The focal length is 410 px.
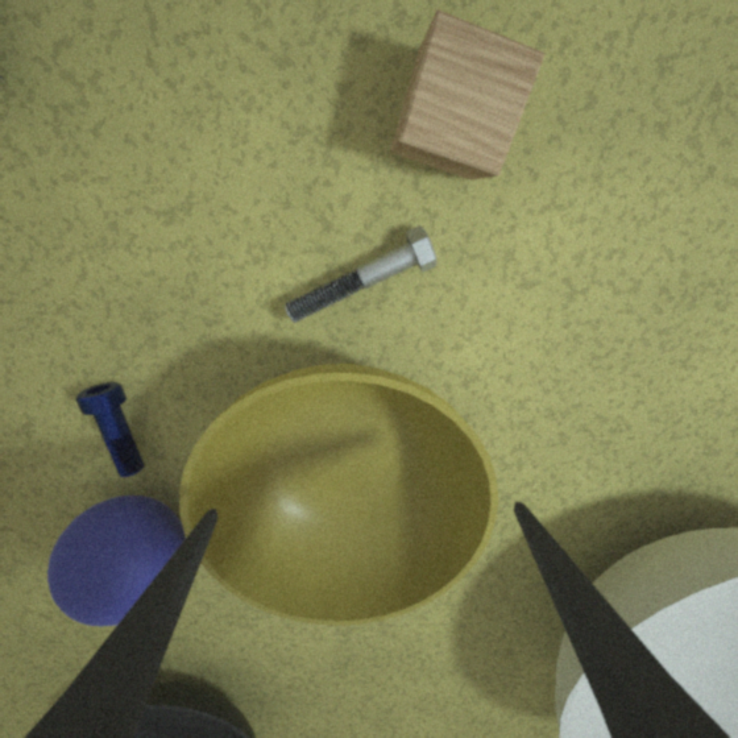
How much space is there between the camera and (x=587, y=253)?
0.179 m

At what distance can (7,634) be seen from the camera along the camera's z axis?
0.254 metres

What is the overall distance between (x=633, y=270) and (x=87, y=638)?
37.2cm

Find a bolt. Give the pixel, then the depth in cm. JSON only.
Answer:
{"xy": [367, 274], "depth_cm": 16.6}

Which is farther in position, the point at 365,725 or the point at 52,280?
the point at 365,725

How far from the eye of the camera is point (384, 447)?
0.683ft

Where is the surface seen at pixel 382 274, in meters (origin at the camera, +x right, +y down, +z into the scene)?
(0.006, -0.038, 0.167)

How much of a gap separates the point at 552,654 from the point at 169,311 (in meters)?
0.325

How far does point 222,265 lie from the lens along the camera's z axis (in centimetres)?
17.5

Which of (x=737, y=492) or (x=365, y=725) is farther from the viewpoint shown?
(x=365, y=725)

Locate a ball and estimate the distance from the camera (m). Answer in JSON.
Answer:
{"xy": [111, 558], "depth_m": 0.173}

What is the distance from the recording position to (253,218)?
0.551 ft

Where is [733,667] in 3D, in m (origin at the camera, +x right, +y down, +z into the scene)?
(0.237, 0.194, 0.266)

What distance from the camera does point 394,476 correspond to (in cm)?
21.4

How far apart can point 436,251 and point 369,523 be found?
0.142 metres

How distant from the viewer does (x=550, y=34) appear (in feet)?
0.487

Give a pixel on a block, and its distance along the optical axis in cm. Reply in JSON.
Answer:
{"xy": [465, 98], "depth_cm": 12.5}

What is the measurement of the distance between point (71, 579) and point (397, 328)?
0.173 meters

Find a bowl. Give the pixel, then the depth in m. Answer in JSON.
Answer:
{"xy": [340, 496], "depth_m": 0.218}

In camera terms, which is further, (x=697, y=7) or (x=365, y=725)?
(x=365, y=725)

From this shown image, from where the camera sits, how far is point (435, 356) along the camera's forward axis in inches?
7.66
